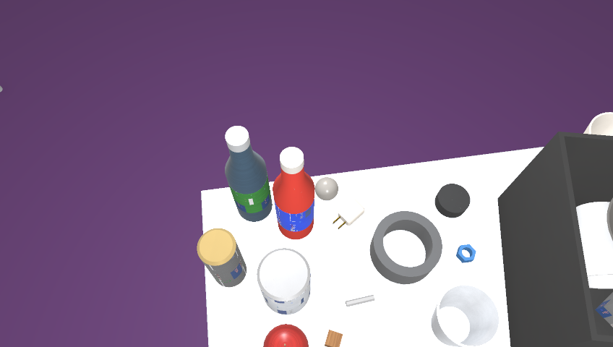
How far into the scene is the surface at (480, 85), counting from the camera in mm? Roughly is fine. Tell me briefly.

Roughly 1978mm from the viewpoint.

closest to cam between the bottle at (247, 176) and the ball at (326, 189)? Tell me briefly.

Pretty sure it's the bottle.

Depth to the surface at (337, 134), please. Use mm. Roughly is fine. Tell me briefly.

Around 1873mm.

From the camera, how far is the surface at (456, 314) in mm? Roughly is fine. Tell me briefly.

It's roughly 724mm from the lens.

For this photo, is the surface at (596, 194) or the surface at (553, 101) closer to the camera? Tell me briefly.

The surface at (596, 194), by the look of it.

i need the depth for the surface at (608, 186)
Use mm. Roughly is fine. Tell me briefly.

The depth is 723mm.

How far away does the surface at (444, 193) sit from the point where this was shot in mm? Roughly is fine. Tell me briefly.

The camera is 794mm from the surface at (444, 193).

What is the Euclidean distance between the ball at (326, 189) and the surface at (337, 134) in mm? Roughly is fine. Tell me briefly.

I get 1110mm.

